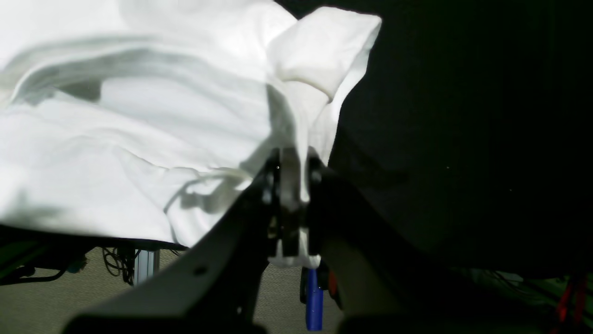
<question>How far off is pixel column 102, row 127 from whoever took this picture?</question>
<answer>0.163 meters</answer>
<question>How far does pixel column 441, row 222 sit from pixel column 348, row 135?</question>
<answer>0.146 meters</answer>
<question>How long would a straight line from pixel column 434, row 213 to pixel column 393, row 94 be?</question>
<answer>0.134 meters</answer>
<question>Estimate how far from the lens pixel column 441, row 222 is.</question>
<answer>0.276 meters</answer>
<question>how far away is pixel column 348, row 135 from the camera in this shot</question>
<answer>0.241 meters</answer>
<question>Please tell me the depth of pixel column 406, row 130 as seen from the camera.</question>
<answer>0.255 meters</answer>
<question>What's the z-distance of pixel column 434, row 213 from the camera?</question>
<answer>0.272 meters</answer>
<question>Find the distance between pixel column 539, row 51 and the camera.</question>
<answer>0.275 meters</answer>
